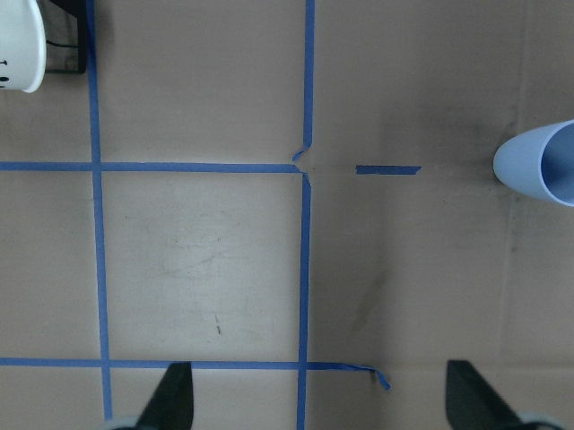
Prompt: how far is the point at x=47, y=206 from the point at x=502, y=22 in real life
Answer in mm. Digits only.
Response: 548

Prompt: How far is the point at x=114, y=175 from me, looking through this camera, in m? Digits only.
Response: 0.470

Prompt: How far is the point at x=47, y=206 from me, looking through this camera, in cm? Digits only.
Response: 47.5

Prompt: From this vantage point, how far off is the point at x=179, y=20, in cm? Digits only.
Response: 44.8

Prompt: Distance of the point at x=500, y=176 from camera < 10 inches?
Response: No

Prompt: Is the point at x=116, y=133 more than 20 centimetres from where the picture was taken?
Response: Yes

